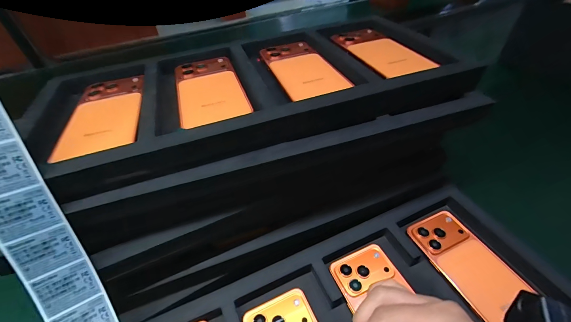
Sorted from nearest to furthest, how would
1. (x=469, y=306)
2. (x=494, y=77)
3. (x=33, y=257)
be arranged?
(x=33, y=257), (x=469, y=306), (x=494, y=77)

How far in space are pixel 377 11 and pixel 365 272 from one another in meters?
1.284

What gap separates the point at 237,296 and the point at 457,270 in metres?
0.265

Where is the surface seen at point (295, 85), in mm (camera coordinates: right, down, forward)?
(11, -87, 309)

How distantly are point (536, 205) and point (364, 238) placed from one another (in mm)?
668

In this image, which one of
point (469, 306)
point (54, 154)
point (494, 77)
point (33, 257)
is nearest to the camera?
point (33, 257)

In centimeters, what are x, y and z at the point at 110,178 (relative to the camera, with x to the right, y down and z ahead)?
(-15.1, 1.5, 23.1)

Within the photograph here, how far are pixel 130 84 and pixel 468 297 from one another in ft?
1.568

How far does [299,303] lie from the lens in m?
0.311

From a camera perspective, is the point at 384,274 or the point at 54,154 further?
the point at 384,274

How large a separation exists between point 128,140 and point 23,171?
75mm

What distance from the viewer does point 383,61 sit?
342 mm

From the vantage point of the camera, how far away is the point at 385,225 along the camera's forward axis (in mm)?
366

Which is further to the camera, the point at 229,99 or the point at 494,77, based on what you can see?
the point at 494,77

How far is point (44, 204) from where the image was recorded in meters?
0.214

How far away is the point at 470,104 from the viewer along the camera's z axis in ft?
0.936

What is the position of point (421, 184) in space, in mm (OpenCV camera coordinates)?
(196, 34, 387)

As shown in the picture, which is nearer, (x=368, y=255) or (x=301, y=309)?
(x=301, y=309)

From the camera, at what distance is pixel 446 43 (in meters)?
1.467

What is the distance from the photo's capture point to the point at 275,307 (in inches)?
12.11

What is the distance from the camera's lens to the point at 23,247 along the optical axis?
214 millimetres

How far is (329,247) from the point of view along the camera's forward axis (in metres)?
0.352

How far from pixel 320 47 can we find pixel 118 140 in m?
0.275
